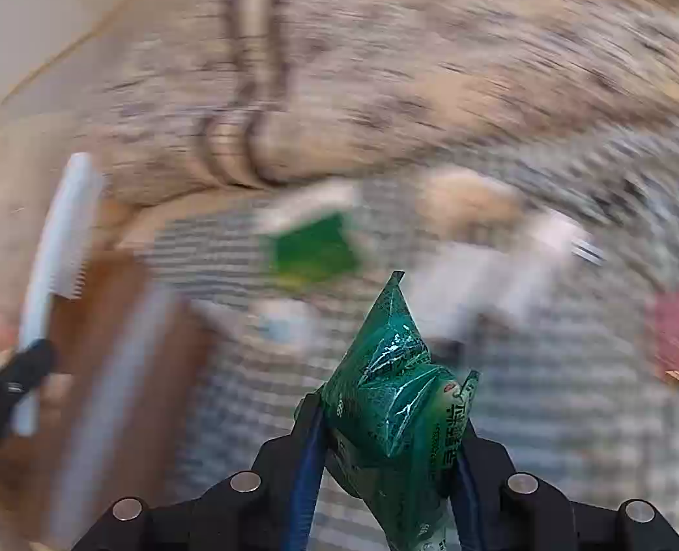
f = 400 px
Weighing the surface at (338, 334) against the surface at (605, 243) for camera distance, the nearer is the surface at (605, 243).
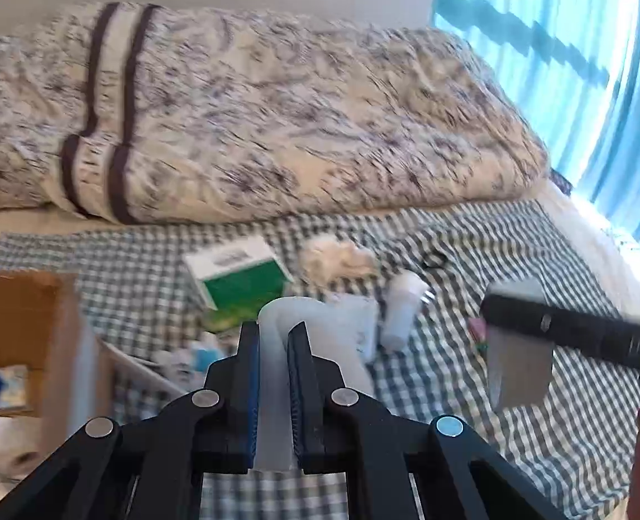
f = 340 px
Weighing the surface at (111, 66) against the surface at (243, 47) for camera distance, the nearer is the surface at (111, 66).
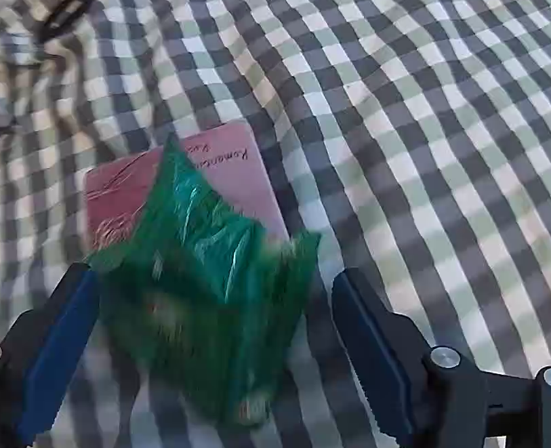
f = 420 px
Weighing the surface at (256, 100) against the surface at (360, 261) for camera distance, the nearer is the surface at (360, 261).
